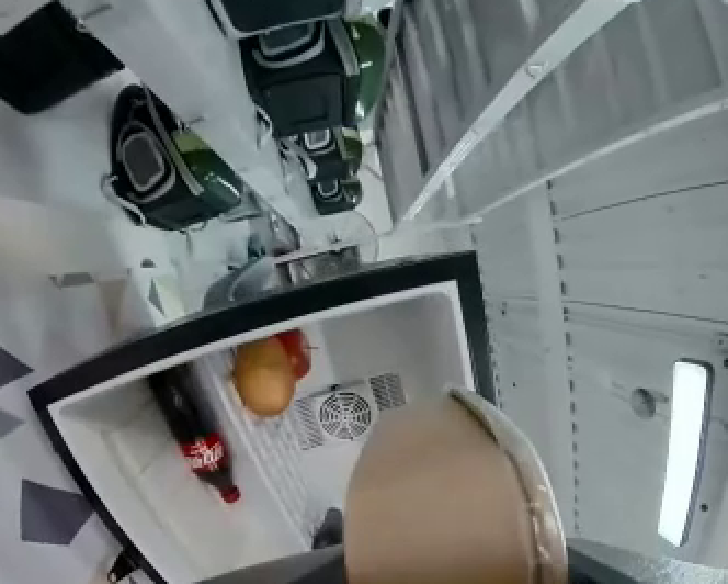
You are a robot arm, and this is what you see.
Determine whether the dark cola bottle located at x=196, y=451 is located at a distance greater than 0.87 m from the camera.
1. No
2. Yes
1
